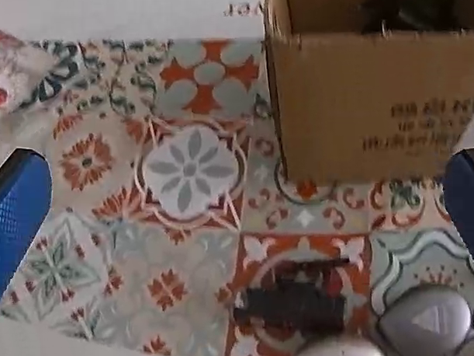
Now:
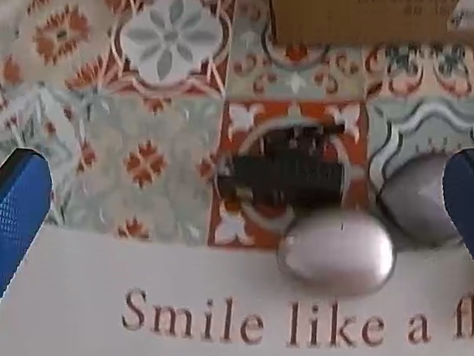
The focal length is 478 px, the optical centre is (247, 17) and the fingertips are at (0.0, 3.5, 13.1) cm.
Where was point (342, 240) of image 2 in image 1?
out of view
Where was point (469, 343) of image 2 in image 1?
out of view
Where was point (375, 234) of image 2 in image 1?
[373, 355]
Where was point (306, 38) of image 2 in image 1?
[315, 175]
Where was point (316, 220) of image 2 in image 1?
[320, 345]
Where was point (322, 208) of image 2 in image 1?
[326, 335]
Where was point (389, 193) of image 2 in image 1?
[387, 320]
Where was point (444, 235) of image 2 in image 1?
[435, 355]
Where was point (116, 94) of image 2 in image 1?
[140, 223]
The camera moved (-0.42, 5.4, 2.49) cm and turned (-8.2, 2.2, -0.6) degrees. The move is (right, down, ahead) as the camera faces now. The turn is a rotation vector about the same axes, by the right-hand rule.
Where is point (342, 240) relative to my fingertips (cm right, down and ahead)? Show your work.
Same point in image 1: out of view, so can't triangulate
Depth: about 22.4 cm
Right of the camera: about 4.9 cm
Down from the camera: about 11.5 cm
From the fingertips = (right, down, depth) - fingertips = (4.9, 11.5, 22.4) - (0.0, 3.5, 13.1) = (4.9, 8.0, 9.3) cm
If I closed now, would that point be between the fingertips? no
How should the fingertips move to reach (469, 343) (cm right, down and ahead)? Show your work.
Same point in image 1: out of view, so can't triangulate
Depth: about 20.0 cm
Right of the camera: about 12.5 cm
Down from the camera: about 18.2 cm
From the fingertips = (right, down, depth) - fingertips = (12.5, 18.2, 20.0) - (0.0, 3.5, 13.1) = (12.5, 14.7, 6.9) cm
If I closed now, would that point be between the fingertips? no
